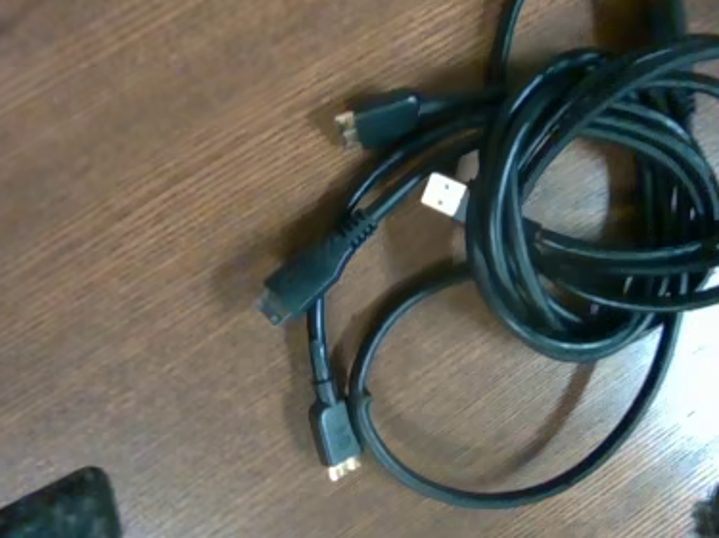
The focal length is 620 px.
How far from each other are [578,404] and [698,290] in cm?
6.0

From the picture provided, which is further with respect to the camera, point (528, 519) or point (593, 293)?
point (528, 519)

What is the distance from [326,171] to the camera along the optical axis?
0.211 m

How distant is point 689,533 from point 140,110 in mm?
256

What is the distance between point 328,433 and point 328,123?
0.103 meters

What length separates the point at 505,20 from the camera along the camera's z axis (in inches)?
8.20

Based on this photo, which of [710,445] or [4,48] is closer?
[4,48]

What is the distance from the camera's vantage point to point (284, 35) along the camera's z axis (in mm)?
207

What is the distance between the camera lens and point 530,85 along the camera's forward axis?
0.603 feet

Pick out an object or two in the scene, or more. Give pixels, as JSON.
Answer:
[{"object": "cables", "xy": [626, 257]}]

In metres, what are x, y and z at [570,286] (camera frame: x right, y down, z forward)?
(0.070, 0.006, 0.202)

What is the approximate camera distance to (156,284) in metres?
0.210

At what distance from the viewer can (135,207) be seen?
0.207 metres

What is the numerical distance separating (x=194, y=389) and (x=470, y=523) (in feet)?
0.364

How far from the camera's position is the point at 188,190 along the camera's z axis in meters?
0.208

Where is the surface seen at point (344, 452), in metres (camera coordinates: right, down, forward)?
(-0.005, 0.062, 0.210)

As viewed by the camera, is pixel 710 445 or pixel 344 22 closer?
pixel 344 22

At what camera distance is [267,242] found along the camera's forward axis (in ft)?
0.694
